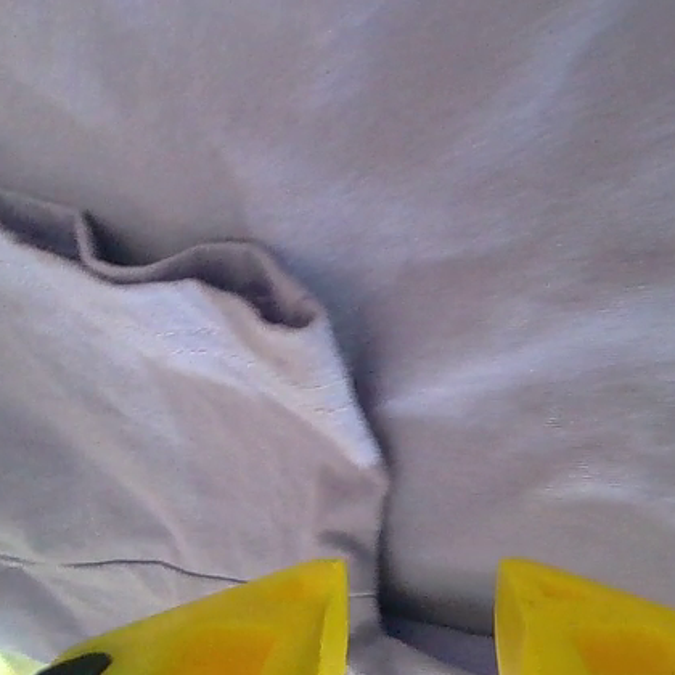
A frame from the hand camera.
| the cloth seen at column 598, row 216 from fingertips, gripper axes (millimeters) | 25 right; 51 up; 21 forward |
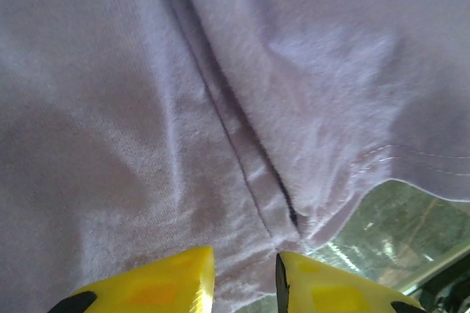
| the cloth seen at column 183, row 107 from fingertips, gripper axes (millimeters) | 16 left; 48 up; 8 forward |
